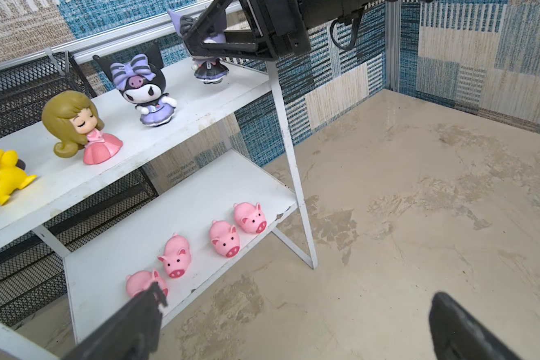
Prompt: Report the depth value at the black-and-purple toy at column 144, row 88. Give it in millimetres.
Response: 231 millimetres from the camera.

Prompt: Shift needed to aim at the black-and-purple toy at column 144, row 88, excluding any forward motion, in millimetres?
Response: Jog 124 millimetres to the left and 28 millimetres up.

